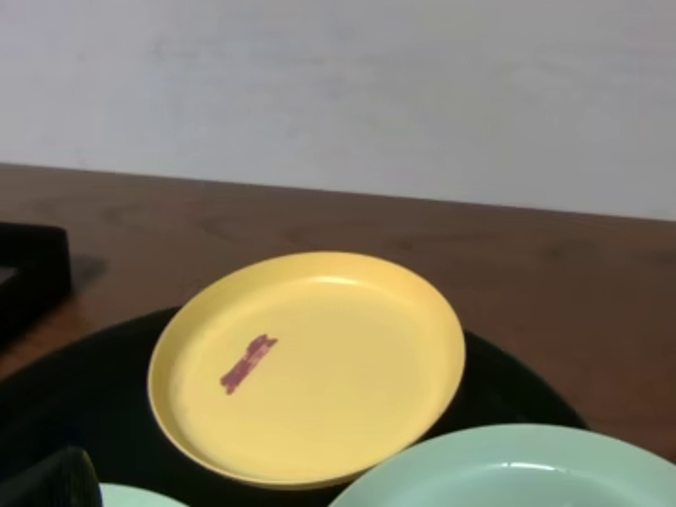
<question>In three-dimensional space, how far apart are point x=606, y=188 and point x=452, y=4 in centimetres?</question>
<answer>About 22.5cm apart.</answer>
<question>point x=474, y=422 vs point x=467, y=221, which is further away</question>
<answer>My answer is point x=467, y=221.</answer>
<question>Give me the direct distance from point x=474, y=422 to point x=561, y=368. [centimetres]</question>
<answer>Around 8.2cm.</answer>
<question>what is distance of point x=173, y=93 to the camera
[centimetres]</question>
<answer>Approximately 66.7cm.</answer>
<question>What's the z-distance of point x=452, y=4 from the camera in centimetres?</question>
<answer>About 53.8cm from the camera.</answer>
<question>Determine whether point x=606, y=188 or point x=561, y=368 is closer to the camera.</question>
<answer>That's point x=561, y=368.</answer>
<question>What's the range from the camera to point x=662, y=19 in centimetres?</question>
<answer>Approximately 49.1cm.</answer>
